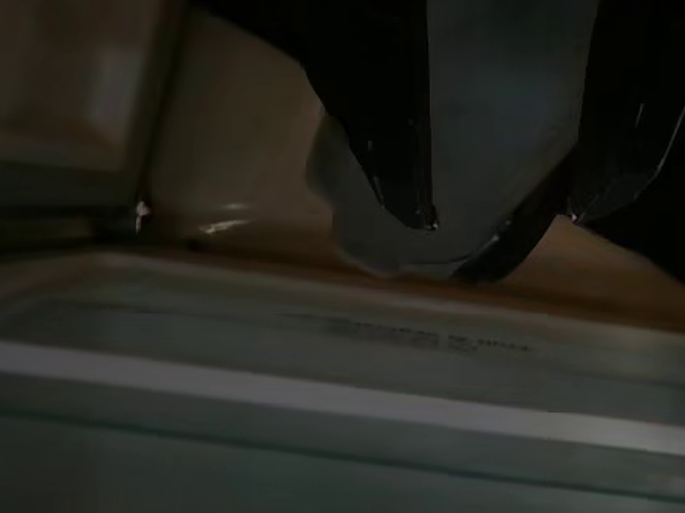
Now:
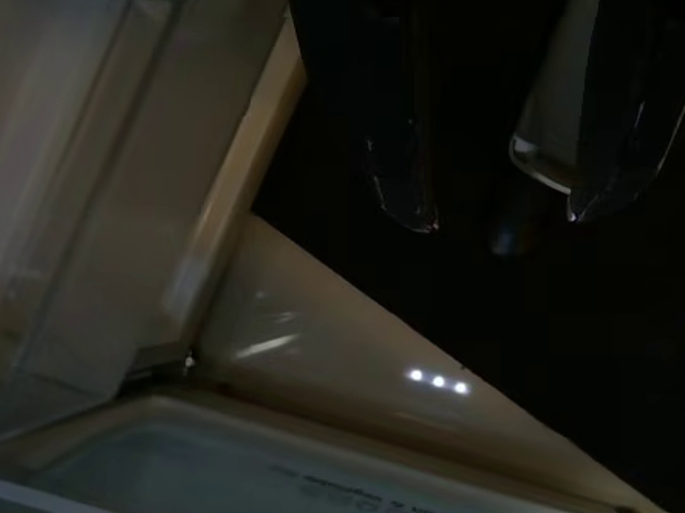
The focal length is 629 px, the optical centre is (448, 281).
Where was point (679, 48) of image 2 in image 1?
on the gripper
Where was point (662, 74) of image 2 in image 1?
on the gripper
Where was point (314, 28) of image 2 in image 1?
on the gripper
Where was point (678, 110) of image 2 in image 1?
on the gripper
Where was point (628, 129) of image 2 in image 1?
on the gripper
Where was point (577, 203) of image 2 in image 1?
on the gripper
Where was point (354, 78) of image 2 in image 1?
on the gripper
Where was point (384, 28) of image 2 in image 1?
on the gripper
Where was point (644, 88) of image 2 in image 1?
on the gripper
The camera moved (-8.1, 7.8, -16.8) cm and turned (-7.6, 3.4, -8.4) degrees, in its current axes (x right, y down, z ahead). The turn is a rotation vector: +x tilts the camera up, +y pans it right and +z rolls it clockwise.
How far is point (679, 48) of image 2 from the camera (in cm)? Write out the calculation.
Same point in image 1: it moves with the camera, so can't triangulate
Depth ~ 7.0 cm
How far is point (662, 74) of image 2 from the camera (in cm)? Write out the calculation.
Same point in image 1: it moves with the camera, so can't triangulate
Depth ~ 7.3 cm
